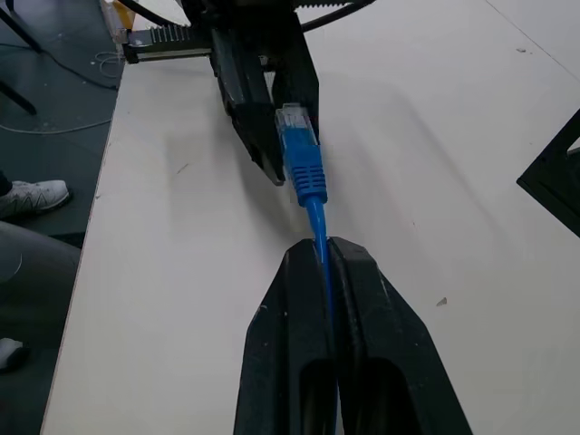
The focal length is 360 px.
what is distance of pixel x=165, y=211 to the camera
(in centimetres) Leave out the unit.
19.1
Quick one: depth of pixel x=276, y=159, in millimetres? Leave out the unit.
141
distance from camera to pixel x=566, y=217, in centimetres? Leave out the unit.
20.6
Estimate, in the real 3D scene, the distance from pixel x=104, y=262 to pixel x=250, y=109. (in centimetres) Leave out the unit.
10.3
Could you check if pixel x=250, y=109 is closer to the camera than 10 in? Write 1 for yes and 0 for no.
1
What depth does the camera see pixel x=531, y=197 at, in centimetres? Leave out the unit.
22.1
